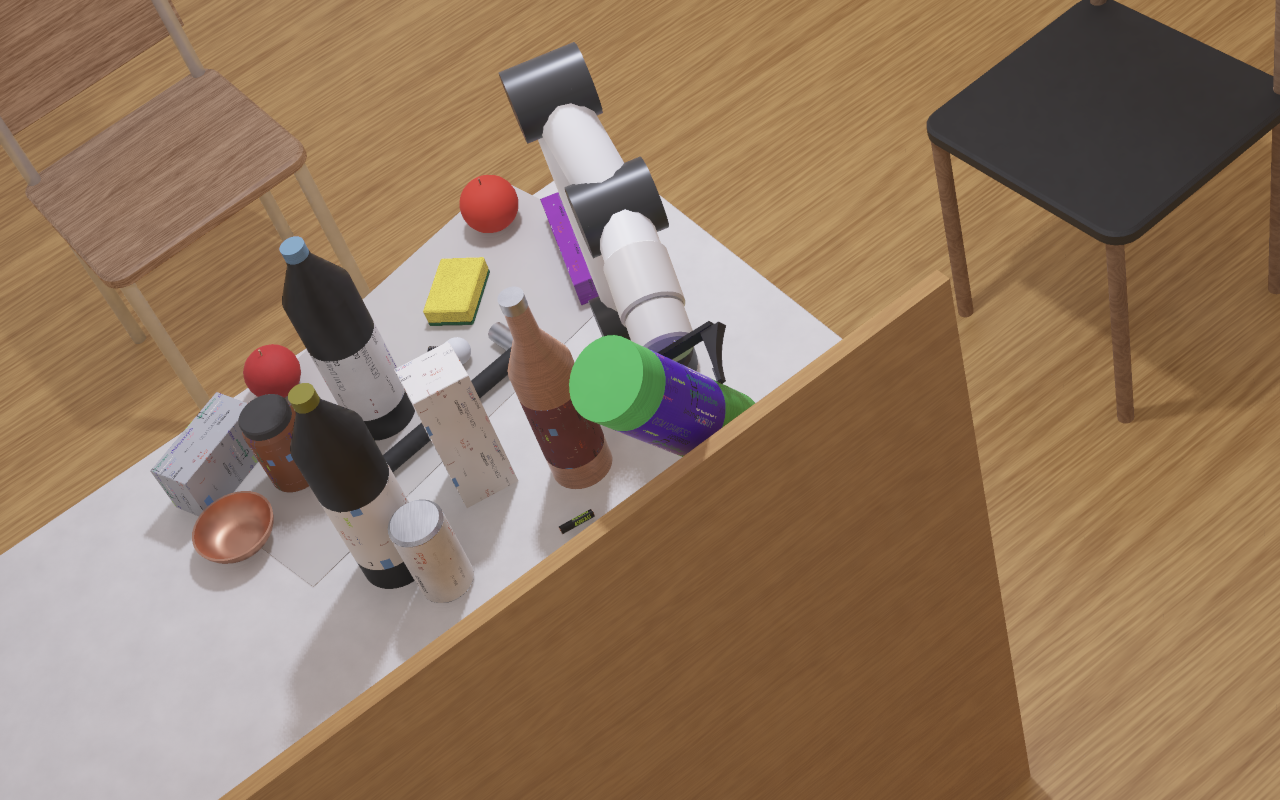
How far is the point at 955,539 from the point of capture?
2.200 m

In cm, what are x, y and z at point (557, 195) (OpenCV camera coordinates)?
(-11.2, -27.8, 246.8)

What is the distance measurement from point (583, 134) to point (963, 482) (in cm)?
60.6

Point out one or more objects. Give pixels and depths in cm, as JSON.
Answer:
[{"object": "can", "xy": [431, 551], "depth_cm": 204.3}, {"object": "bowl", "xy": [233, 527], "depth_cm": 226.8}]

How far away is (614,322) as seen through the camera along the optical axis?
215.9cm

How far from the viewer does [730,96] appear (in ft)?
12.669

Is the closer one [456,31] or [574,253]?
[574,253]

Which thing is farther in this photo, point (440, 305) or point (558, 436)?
point (440, 305)

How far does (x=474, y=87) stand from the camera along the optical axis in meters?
4.094

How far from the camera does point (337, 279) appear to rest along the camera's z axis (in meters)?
2.144

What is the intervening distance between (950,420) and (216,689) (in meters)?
0.903

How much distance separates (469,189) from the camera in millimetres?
2469

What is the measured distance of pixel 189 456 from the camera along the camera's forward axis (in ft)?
7.419

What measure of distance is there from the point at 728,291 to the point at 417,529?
0.547 m

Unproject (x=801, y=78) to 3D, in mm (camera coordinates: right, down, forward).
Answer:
(342, -680, 3844)

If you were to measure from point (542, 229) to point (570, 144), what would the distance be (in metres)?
0.494

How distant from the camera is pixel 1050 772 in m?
2.699

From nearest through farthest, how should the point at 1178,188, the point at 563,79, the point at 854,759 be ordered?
the point at 563,79, the point at 854,759, the point at 1178,188
